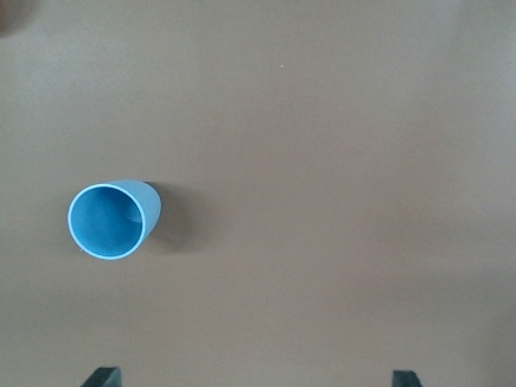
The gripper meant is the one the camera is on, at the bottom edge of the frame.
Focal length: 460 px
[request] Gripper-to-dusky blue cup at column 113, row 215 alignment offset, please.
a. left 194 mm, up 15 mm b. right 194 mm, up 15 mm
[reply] a. left 194 mm, up 15 mm
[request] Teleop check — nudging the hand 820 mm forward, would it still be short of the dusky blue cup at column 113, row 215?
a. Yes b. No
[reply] b. No
